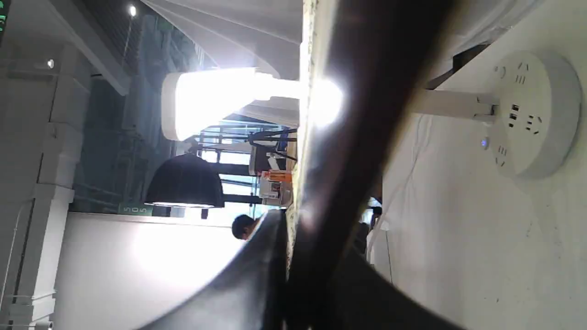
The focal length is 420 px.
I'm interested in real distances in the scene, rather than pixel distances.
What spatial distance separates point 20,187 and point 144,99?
6.914 ft

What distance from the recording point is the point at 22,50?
13.030ft

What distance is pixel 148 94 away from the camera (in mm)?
5643

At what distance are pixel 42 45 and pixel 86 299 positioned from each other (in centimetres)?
239.7

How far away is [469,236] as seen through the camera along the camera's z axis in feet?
1.95

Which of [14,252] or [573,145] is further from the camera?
[14,252]

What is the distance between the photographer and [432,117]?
748 millimetres

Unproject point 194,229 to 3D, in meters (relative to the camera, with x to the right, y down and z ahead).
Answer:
(-1.035, 0.890, 4.214)

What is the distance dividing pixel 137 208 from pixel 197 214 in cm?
85.4

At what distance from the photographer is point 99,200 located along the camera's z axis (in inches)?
186.69

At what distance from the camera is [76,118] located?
4.07 metres

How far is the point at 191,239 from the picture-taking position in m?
4.16

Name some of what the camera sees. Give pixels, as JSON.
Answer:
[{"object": "guard", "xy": [367, 137]}]

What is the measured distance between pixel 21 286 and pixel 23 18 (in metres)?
2.29

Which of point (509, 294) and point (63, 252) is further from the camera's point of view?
point (63, 252)

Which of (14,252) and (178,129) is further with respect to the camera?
(14,252)

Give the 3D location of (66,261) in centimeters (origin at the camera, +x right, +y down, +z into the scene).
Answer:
(-214.8, 112.1, 391.7)

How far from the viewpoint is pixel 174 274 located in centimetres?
396.2
